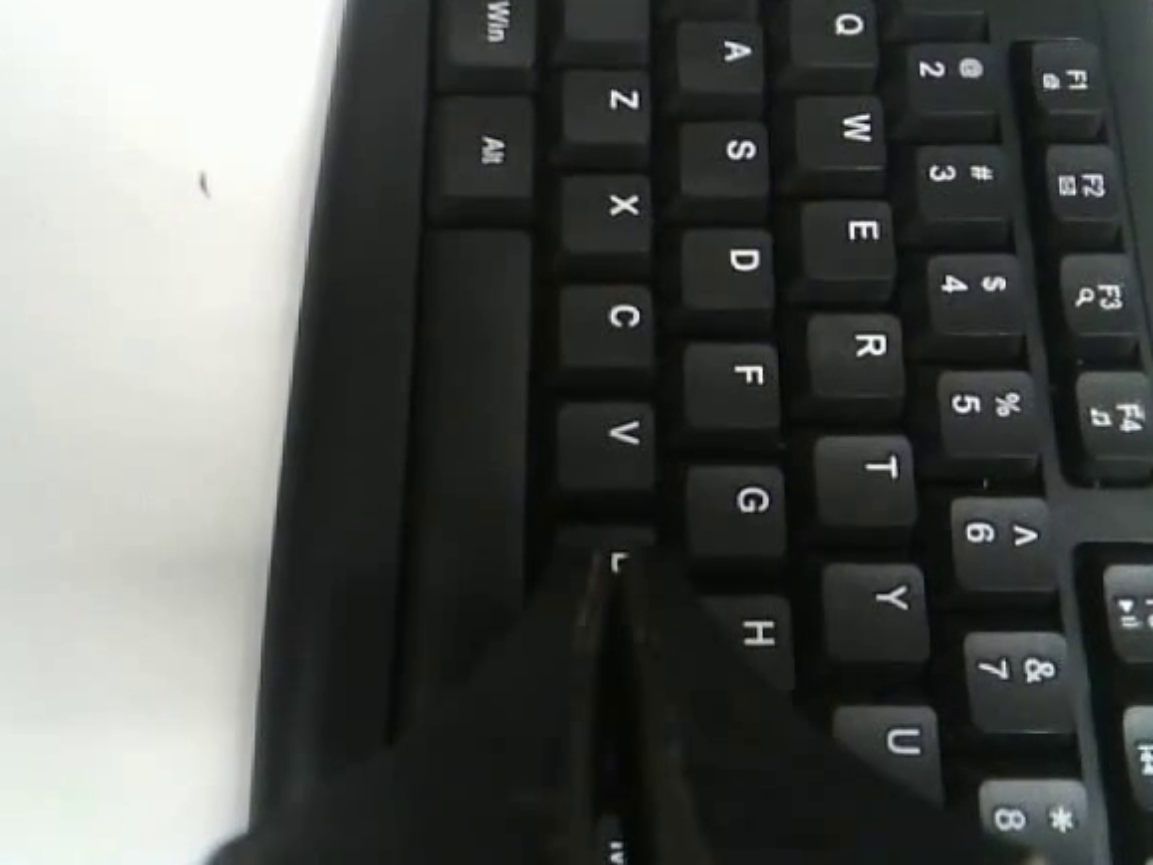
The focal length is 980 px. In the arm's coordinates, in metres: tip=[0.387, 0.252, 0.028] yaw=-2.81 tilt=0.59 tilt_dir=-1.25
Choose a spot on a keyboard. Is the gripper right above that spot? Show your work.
Keyboard: pixel (781, 270)
Going straight down, the gripper lands at: (607, 663)
Gap right in the image ~ 0.027 m
Gap up in the image ~ 0.060 m
Image right, in the arm's axes = (cos(yaw), sin(yaw)) = (cos(-2.81), sin(-2.81)) = (-0.946, -0.326)
Image up, in the arm's axes = (-sin(yaw), cos(yaw)) = (0.326, -0.946)
Move = gap right * image right + gap up * image up = 0.027 * (-0.946, -0.326) + 0.060 * (0.326, -0.946) = (-0.006, -0.066) m
New position = tip + move = (0.387, 0.252) + (-0.006, -0.066) = (0.381, 0.186) m
Distance to move = sqrt((-0.006)**2 + (-0.066)**2) = 0.066 m
Lined up (within 0.02 m)? 0.066 >= 0.02, so no
